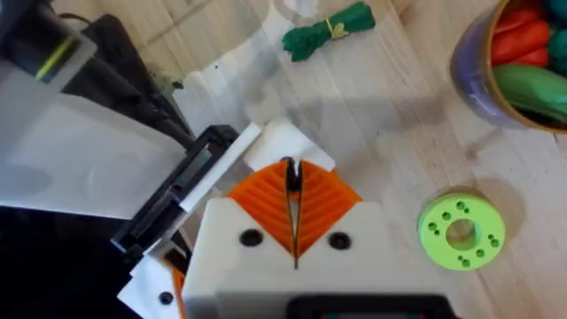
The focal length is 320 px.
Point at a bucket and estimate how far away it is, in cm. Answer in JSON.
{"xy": [481, 94], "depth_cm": 29.1}
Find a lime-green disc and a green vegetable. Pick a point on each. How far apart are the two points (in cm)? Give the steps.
Lime-green disc: at (465, 253), depth ≈ 36.5 cm
Green vegetable: at (532, 87), depth ≈ 26.9 cm
Offset in the image plane ≈ 16.8 cm
Depth offset = 36.5 - 26.9 = 9.6 cm
Total distance = √(offset in the image plane² + depth offset²) = √(16.8² + 9.6²) = 19.3 cm
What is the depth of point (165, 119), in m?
0.229
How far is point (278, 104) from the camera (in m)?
0.386
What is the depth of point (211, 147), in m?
0.203
